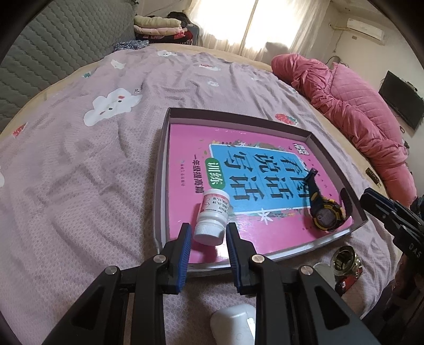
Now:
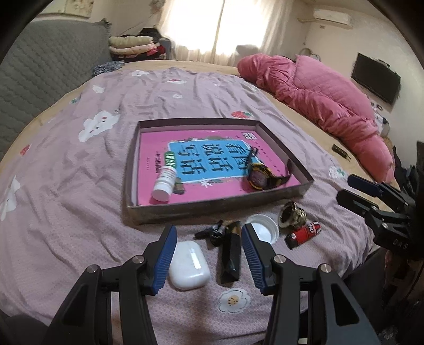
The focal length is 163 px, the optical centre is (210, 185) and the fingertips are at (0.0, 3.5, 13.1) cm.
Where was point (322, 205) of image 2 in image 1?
[366, 245]
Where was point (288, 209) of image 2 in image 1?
[346, 255]
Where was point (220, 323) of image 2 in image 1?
out of view
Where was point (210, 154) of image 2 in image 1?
[266, 170]
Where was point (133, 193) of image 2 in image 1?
[162, 226]
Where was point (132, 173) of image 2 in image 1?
[161, 188]
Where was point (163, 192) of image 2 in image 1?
[214, 238]
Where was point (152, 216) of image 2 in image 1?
[197, 272]
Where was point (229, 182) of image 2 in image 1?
[291, 216]
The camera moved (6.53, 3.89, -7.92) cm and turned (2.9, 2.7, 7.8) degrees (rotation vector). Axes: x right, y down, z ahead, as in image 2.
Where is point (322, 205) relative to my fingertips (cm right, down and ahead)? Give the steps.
Match in image 1: (366, 245)
Lens distortion: too large to triangulate
Estimated depth ≈ 26.1 cm
Right of the camera ≈ 21.8 cm
Down from the camera ≈ 3.8 cm
From the fingertips = (right, down, depth) − fingertips = (21.8, 3.8, 26.1) − (0.0, 3.5, 13.1) = (21.8, 0.3, 13.0) cm
Between the fingers? no
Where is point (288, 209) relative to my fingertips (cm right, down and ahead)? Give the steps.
Match in image 1: (346, 255)
Lens distortion: too large to triangulate
Estimated depth ≈ 23.0 cm
Right of the camera ≈ 12.2 cm
Down from the camera ≈ 3.8 cm
From the fingertips = (right, down, depth) − fingertips = (12.2, 3.8, 23.0) − (0.0, 3.5, 13.1) = (12.2, 0.3, 9.9) cm
Between the fingers? no
